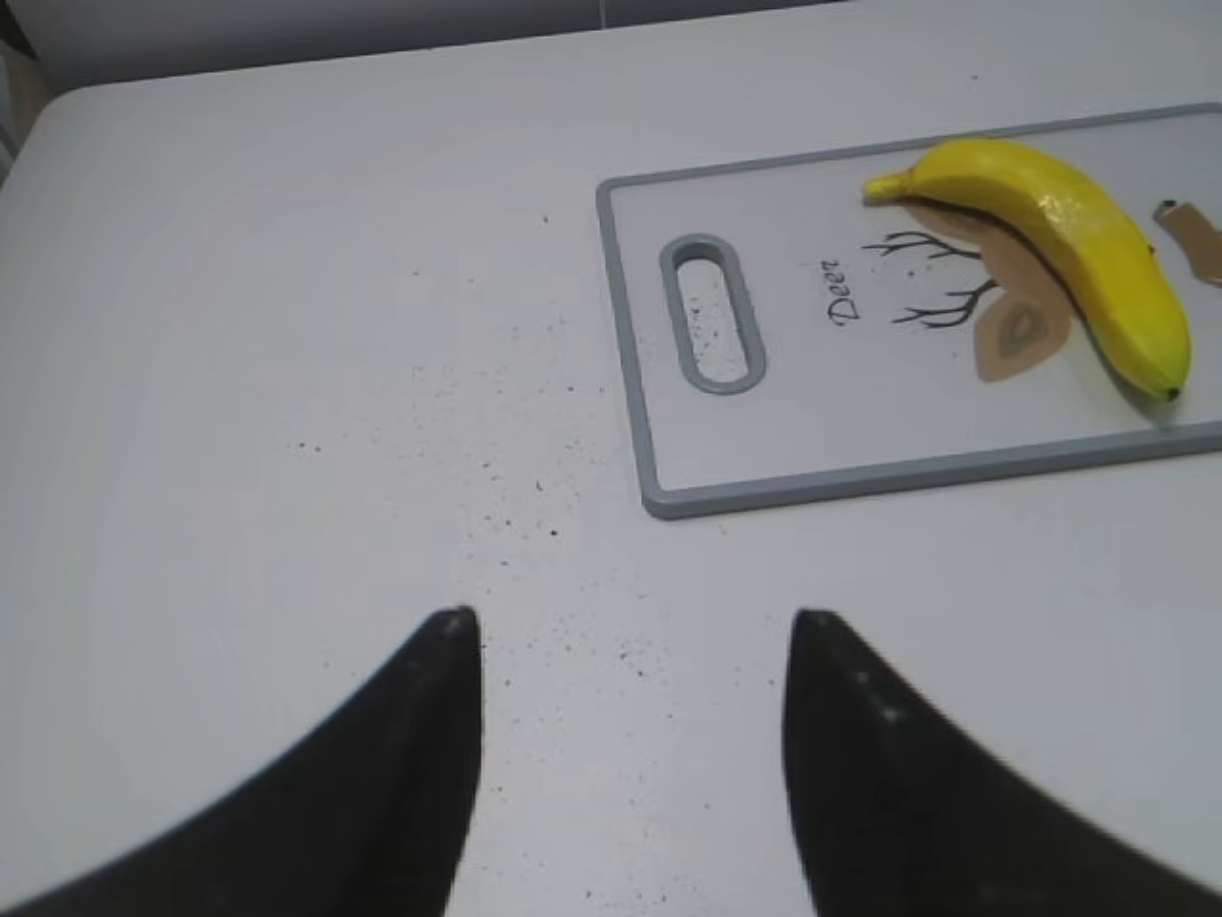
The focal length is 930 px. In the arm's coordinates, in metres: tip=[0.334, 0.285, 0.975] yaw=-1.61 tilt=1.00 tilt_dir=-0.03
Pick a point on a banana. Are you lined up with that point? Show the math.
Banana: pixel (1089, 239)
Going straight down, the gripper lands: below the picture
Error right in the picture ≈ 0.210 m
Error up in the picture ≈ 0.288 m
Picture right, in the arm's axes = (cos(yaw), sin(yaw)) = (cos(-1.61), sin(-1.61)) = (-0.039, -0.999)
Picture up, in the arm's axes = (-sin(yaw), cos(yaw)) = (0.999, -0.039)
Move = error right × picture right + error up × picture up = 0.210 × (-0.039, -0.999) + 0.288 × (0.999, -0.039) = (0.280, -0.221) m
New position = tip + move = (0.334, 0.285) + (0.280, -0.221) = (0.614, 0.064) m
Length of the move = √(0.280² + (-0.221)²) = 0.357 m
Lined up (within 0.02 m)? 0.357 ≥ 0.02, so no
